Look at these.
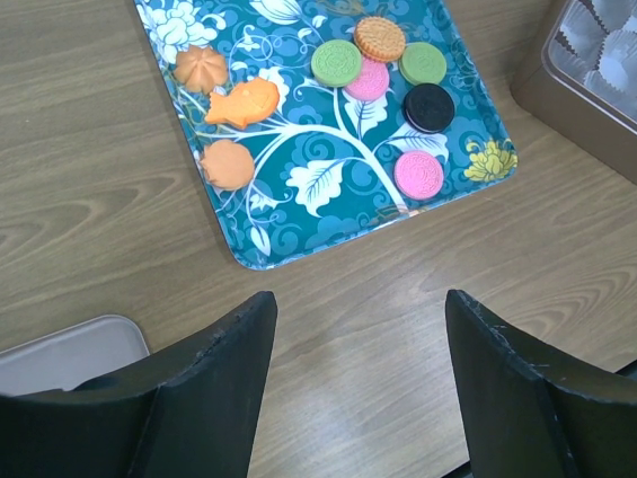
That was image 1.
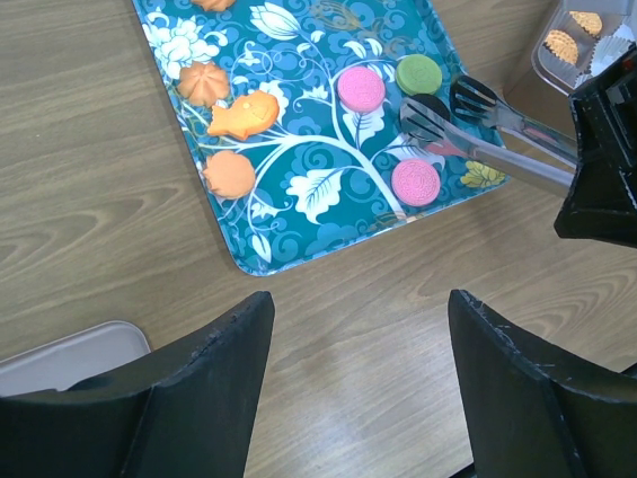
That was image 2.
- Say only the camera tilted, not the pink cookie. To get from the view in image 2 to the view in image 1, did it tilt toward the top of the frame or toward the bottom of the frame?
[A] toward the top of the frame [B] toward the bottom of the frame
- [A]
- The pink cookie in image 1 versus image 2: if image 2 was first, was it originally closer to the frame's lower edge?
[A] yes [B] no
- [B]
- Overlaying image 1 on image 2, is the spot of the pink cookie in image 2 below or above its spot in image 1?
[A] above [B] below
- [A]
